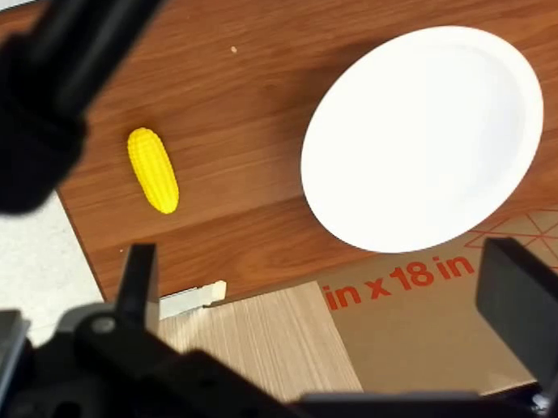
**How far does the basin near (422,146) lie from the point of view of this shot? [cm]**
58

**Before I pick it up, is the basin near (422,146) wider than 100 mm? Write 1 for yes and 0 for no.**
1

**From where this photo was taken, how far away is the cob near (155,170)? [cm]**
52

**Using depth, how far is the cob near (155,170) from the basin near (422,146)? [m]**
0.26

